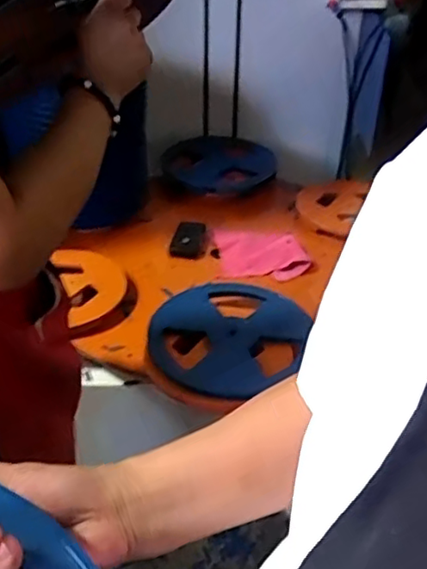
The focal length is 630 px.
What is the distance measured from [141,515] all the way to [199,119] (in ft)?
4.92

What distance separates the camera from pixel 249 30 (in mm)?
1610

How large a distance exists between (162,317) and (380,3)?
84.4 centimetres

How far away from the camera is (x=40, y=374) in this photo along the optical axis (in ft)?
2.68

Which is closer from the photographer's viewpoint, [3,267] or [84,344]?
[3,267]

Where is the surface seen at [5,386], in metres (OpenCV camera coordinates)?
(-0.254, 0.125, 0.773)

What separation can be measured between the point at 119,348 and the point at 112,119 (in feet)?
2.01

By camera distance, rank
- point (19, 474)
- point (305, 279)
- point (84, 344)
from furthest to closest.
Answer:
point (305, 279)
point (84, 344)
point (19, 474)

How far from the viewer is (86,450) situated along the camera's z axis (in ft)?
4.04

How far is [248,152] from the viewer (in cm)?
174.7

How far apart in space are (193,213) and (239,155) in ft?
1.01

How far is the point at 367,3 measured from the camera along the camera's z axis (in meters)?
1.41

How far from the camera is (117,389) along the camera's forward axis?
124.9cm

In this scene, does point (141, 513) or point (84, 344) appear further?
point (84, 344)

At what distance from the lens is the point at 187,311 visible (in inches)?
48.04

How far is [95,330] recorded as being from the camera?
121.8 centimetres

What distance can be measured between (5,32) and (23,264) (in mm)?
265

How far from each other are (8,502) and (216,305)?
89.8 centimetres

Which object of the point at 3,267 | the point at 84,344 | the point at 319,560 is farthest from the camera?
the point at 84,344

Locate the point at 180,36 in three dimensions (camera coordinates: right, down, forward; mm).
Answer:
(-74, -556, 1475)

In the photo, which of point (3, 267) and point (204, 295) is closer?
point (3, 267)

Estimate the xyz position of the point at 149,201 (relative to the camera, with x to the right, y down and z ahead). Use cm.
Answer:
(-15.2, -19.4, 152.4)

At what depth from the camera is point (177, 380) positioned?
108.5cm
